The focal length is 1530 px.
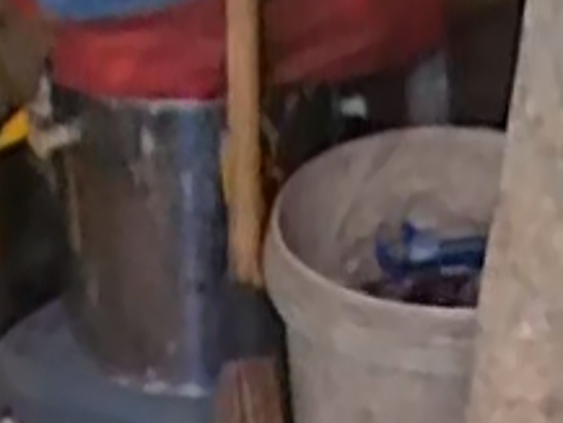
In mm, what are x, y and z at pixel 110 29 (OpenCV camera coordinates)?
(-157, -166, 1416)

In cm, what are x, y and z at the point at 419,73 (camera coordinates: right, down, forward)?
(15.0, -14.9, 167.2)

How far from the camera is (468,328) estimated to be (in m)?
1.179

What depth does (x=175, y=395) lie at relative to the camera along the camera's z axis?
61.10 inches

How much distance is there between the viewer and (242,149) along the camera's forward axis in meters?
1.415

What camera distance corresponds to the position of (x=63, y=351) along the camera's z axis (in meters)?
1.588

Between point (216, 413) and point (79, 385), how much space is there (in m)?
0.222

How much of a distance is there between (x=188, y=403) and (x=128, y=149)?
0.313 meters

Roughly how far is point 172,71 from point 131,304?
1.306ft

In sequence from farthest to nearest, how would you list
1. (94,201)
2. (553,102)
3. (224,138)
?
(94,201) > (224,138) > (553,102)

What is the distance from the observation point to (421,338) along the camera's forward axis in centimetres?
119.5

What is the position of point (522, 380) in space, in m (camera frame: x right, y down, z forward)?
(0.173, 0.120, 1.087)

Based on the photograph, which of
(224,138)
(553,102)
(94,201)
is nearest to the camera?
(553,102)

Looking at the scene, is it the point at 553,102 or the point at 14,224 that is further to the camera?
the point at 14,224

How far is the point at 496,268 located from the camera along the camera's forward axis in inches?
44.50

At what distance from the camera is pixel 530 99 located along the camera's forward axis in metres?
1.084

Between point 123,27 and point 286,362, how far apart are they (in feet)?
1.114

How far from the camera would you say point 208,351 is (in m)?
1.606

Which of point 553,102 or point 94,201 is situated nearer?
point 553,102

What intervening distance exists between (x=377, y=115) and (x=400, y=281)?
0.281 m

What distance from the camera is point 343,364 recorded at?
1.265m

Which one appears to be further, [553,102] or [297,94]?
[297,94]

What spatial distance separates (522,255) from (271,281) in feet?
1.026
